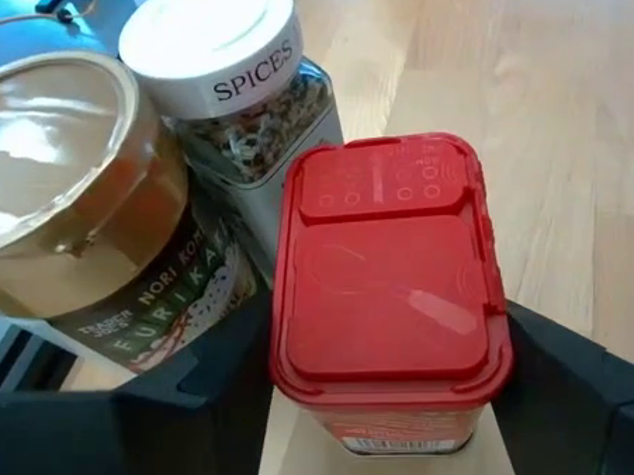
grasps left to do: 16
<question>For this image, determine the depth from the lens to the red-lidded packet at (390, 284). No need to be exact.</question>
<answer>Maybe 94 millimeters.</answer>
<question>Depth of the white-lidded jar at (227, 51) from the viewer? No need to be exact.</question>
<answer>Looks like 103 millimeters.</answer>
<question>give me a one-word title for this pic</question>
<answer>seasonings</answer>
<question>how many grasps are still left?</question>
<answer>there are 16 grasps left to do.</answer>
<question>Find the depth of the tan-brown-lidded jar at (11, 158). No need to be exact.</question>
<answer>Roughly 93 millimeters.</answer>
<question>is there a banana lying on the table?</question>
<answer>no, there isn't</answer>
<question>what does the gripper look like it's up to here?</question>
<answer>grasping a container</answer>
